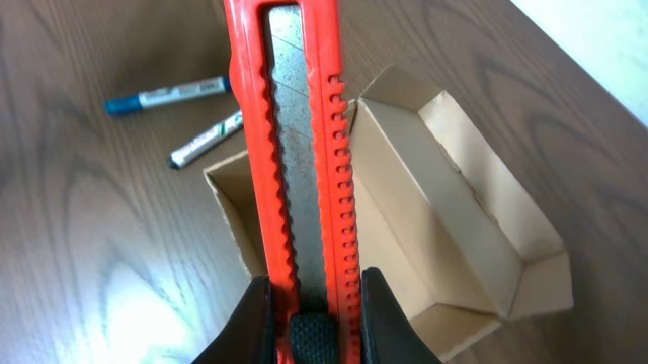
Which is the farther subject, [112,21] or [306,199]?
[112,21]

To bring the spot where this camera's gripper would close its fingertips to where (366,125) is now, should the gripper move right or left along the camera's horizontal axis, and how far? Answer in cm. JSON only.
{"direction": "right", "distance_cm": 3.8}

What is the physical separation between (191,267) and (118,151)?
0.507ft

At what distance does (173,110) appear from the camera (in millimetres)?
371

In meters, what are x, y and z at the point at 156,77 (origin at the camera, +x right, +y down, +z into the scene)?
(-0.194, -0.122, 0.386)

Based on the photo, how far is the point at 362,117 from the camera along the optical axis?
0.899ft

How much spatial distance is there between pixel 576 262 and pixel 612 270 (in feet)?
0.114

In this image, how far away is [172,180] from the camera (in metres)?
0.345

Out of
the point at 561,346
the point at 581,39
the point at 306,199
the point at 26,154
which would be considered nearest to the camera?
the point at 306,199

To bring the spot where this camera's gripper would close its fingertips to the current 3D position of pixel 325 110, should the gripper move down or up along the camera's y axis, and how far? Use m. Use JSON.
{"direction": "up", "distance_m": 0.050}

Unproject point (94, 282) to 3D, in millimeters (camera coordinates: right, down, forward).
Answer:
(-217, 98, 311)

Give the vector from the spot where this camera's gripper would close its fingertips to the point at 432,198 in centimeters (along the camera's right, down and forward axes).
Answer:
(8.6, -2.1, 15.7)

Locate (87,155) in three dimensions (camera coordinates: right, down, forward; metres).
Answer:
(-0.253, -0.028, 0.352)

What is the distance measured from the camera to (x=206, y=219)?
13.09 inches

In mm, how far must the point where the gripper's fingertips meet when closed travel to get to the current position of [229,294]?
243

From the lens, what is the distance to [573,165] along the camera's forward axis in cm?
36.1

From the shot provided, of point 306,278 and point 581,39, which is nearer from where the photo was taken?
point 306,278

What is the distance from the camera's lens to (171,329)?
0.299 m

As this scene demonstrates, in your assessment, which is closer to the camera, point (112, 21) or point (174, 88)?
point (174, 88)

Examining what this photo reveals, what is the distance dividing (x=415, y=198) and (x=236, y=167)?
0.475 feet

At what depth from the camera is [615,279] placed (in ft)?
1.056

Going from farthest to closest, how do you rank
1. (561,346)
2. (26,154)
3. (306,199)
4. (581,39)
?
(581,39) → (26,154) → (561,346) → (306,199)

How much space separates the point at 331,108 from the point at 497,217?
331mm

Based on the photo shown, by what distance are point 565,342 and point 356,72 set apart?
348mm

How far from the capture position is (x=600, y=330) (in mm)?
307

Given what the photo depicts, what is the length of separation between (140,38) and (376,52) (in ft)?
0.959

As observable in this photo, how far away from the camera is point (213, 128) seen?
348 mm
